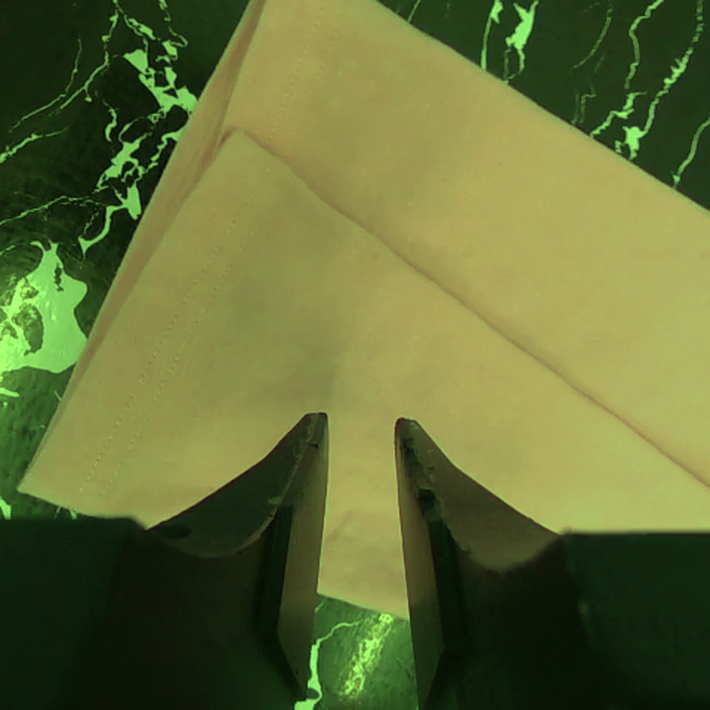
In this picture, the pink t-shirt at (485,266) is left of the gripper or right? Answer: right
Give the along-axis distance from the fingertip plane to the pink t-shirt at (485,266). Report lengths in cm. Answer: 8.5 centimeters
